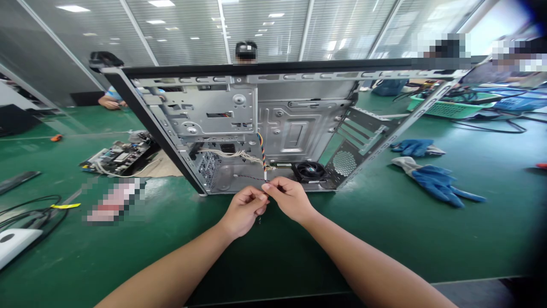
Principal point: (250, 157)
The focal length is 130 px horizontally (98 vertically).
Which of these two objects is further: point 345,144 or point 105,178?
point 105,178

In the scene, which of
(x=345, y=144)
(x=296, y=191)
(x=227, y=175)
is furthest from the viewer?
(x=227, y=175)

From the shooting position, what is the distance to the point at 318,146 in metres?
0.440

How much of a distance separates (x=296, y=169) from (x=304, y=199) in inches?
6.41

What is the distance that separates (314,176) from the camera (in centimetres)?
37.2

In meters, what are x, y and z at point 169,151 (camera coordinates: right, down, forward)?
(-0.144, -0.014, 0.239)

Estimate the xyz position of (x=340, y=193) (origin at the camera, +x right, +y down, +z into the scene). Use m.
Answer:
(0.263, 0.142, 0.392)

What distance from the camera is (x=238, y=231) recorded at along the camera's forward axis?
0.860 feet

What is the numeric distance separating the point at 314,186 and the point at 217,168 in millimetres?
328

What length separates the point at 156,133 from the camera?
0.207m

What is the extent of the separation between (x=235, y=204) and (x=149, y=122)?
0.240m

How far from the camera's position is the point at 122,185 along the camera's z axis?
562 millimetres

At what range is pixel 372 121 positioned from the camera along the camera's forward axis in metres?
0.266

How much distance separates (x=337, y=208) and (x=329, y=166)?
0.160 m

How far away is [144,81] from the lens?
0.150m

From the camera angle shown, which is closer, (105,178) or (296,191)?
(296,191)

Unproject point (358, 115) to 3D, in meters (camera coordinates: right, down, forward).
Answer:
(0.243, -0.123, 0.301)

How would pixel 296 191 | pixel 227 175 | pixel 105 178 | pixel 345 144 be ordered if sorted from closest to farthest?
pixel 296 191 → pixel 345 144 → pixel 227 175 → pixel 105 178

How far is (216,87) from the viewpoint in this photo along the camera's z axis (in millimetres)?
162

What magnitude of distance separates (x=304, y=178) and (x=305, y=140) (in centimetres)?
15.5

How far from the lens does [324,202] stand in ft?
1.220

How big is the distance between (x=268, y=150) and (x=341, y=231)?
311 millimetres

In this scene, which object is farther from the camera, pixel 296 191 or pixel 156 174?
pixel 156 174
